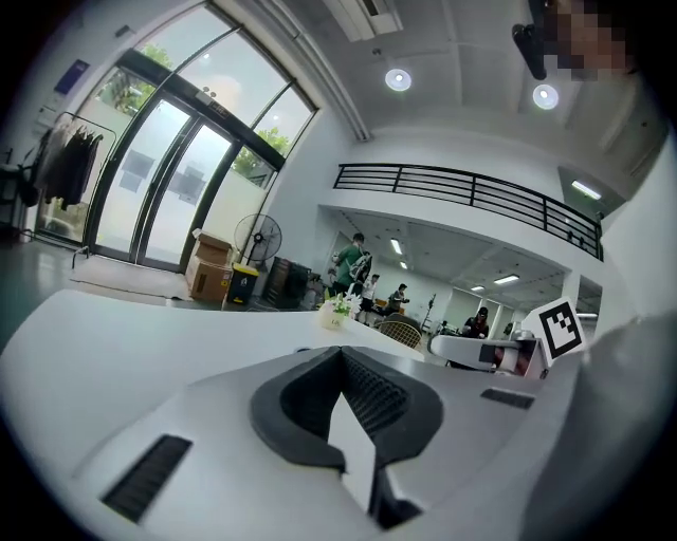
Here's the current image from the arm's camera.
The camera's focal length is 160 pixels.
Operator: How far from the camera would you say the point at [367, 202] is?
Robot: approximately 2.96 metres
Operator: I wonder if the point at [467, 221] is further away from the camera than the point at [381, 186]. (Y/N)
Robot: N
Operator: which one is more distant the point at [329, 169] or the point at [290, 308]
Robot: the point at [329, 169]
